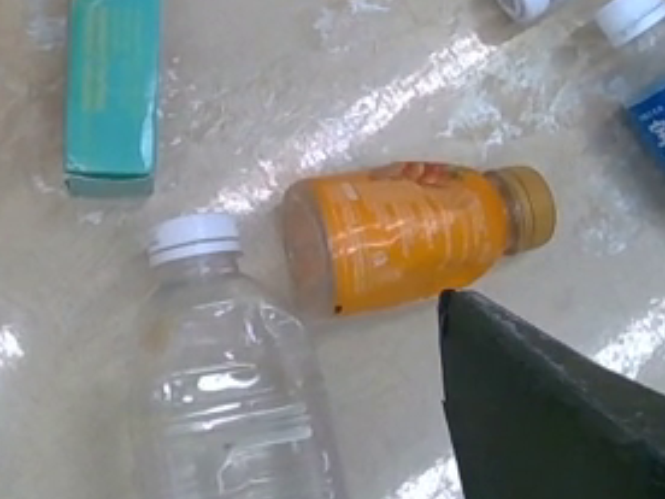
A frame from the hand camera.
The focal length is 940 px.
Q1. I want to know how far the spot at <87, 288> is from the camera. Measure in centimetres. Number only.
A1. 43

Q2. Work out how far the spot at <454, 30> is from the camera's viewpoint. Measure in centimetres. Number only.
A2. 48

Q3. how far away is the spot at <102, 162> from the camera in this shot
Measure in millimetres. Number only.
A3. 393

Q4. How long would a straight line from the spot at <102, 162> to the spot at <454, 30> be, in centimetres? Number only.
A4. 20

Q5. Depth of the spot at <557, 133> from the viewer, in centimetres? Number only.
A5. 49

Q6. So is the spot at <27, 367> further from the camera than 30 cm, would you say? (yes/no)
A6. yes

